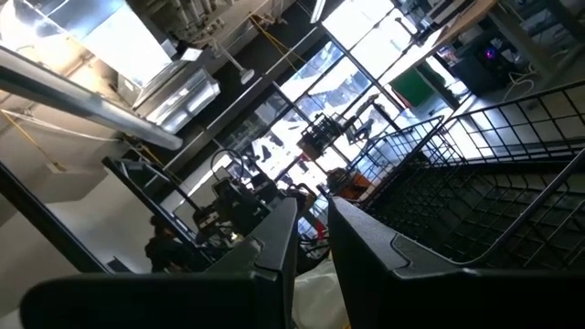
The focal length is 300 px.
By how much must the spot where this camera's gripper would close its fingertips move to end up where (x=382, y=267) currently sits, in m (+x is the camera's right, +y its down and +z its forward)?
(0.009, 0.003, -0.046)

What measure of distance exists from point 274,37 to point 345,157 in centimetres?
204.2

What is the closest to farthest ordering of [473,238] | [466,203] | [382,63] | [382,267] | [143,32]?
[382,267] < [473,238] < [466,203] < [143,32] < [382,63]

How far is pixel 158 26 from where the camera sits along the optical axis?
9.268 ft

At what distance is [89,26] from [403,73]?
3.388 m

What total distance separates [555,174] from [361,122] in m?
4.046

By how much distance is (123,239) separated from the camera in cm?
326.5

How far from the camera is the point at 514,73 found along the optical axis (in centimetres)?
309.2

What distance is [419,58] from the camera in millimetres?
3420

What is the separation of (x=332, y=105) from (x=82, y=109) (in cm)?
307.9

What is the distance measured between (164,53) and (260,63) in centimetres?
187.9

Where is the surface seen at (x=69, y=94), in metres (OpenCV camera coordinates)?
(-1.635, -0.511, 2.171)

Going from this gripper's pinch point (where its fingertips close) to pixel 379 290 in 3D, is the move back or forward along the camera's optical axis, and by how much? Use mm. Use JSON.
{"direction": "back", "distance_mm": 44}

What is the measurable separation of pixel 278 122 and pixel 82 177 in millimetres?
2626

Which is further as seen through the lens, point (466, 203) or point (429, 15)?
point (429, 15)

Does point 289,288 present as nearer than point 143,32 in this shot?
Yes

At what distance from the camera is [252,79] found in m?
4.392

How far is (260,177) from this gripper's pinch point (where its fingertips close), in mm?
571

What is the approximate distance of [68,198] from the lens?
359.9 cm

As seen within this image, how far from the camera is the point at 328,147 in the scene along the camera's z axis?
4364 mm

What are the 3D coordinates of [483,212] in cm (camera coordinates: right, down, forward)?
(27.4, 6.9, 42.2)

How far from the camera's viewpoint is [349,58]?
431.8 cm

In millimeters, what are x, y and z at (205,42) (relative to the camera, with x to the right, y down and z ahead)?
(-941, -1322, 3227)

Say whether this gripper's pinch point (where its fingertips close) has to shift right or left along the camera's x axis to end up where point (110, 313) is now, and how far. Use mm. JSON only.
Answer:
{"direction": "left", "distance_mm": 33}

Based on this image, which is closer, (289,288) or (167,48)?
(289,288)

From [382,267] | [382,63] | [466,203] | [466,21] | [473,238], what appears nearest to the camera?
[382,267]

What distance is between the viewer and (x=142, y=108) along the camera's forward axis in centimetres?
347.7
